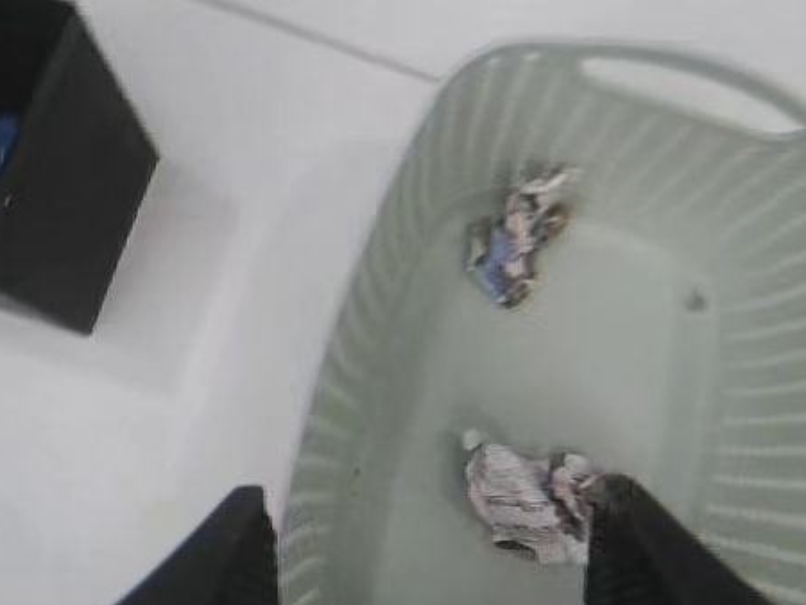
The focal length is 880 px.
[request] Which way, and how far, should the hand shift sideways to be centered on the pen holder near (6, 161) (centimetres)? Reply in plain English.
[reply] My estimate is 9.9 centimetres to the left.
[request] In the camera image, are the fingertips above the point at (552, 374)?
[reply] No.
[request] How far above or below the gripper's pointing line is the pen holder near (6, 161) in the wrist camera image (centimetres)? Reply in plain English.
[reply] Moving 2.0 centimetres up aligns it.
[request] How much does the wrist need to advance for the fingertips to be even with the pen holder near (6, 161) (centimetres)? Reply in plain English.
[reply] That'd be 11.3 centimetres.
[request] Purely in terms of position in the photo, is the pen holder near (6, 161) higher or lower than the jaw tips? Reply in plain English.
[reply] The pen holder near (6, 161) is higher in the photo.
